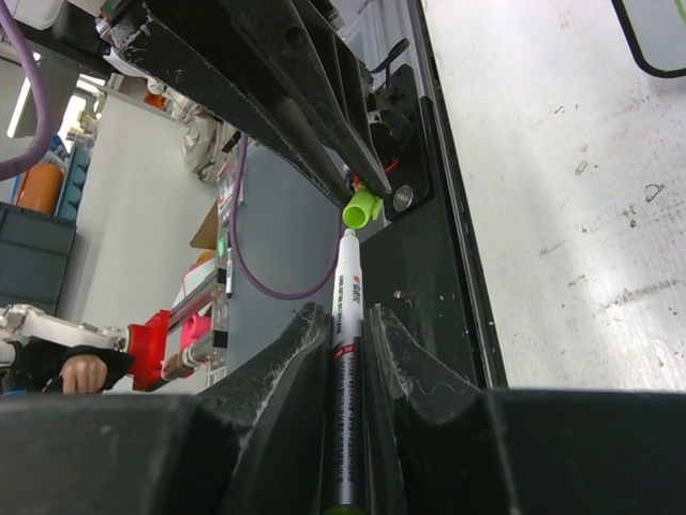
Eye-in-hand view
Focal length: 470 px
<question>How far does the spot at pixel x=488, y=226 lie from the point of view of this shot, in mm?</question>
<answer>Maybe 422 millimeters.</answer>
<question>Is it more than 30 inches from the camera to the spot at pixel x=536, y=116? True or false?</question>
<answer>false</answer>
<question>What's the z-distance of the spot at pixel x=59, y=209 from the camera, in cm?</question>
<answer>That's 233.5 centimeters.</answer>
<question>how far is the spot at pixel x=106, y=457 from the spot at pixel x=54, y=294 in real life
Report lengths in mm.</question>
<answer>That's roughly 2394 millimeters.</answer>
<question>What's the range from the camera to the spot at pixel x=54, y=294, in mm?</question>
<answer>Its depth is about 2064 millimeters.</answer>
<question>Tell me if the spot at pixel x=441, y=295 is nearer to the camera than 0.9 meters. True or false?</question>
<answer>true</answer>
